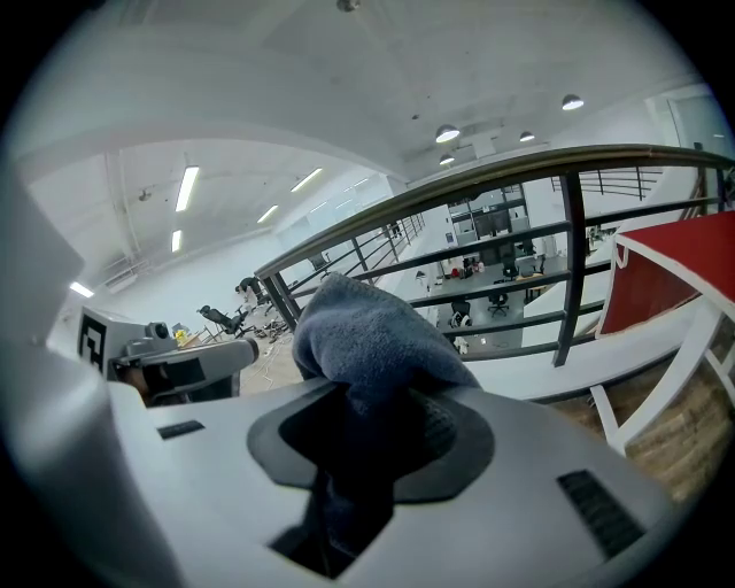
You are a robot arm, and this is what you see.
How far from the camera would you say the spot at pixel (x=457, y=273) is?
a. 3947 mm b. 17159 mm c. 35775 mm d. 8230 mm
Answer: d.
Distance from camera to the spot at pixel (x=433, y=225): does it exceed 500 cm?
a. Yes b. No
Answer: a.
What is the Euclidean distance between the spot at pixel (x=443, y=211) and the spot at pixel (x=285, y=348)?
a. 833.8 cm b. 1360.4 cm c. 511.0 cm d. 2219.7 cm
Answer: a.
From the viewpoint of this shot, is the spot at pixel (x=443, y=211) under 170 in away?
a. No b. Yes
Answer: a.
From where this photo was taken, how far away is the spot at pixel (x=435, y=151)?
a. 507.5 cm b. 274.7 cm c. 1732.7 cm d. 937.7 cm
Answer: a.
